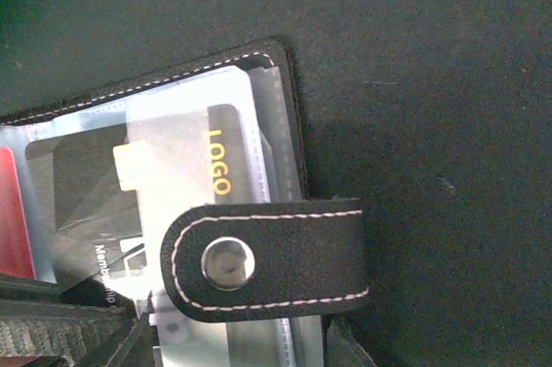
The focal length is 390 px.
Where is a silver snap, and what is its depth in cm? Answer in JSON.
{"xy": [227, 257], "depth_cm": 7.6}
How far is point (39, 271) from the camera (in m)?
0.119
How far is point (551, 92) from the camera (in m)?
0.075
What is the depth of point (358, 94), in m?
0.089
